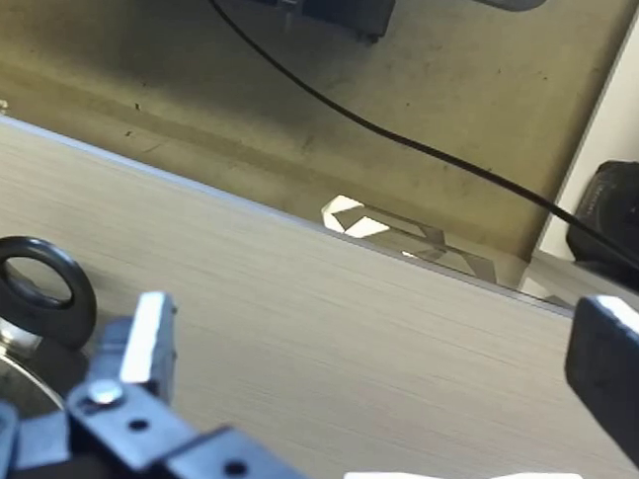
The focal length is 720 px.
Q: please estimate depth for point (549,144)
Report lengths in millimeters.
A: 1431
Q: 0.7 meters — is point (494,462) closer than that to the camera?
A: yes
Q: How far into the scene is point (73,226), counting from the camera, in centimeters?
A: 49.5
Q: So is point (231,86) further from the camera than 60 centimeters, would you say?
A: yes
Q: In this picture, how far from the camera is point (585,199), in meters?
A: 1.296
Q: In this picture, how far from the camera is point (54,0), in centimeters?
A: 132.2
